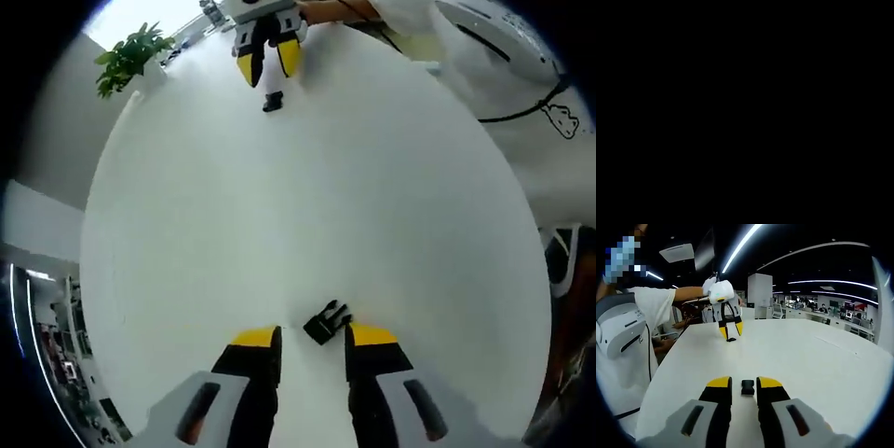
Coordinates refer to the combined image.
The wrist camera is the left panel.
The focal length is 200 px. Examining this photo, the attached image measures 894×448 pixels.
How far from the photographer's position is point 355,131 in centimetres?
15.5

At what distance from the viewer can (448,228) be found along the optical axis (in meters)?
0.12

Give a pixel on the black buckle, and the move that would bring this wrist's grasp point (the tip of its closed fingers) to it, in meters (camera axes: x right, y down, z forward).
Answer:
(326,323), offset (0.016, 0.011, 0.004)

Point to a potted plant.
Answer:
[130,58]

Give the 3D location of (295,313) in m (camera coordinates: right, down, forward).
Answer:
(-0.009, 0.058, 0.140)

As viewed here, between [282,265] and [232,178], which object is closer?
[282,265]

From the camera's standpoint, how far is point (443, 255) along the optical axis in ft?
0.39

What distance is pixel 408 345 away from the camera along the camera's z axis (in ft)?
0.37

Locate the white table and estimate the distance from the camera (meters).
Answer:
(373, 186), 0.142 meters

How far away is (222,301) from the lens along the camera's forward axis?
0.521ft

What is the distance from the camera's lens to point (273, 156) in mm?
172

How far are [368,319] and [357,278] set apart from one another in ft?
0.10

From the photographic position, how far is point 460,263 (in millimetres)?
114

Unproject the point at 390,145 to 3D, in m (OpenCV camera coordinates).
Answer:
(0.070, -0.076, 0.144)

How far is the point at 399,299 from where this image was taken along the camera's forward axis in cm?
12.3

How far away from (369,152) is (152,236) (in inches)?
10.78

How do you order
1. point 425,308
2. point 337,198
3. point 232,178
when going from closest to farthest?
point 425,308 < point 337,198 < point 232,178

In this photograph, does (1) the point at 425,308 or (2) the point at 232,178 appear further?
(2) the point at 232,178

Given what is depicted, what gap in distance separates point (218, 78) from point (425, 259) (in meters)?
0.42

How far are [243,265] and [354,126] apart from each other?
0.512 ft
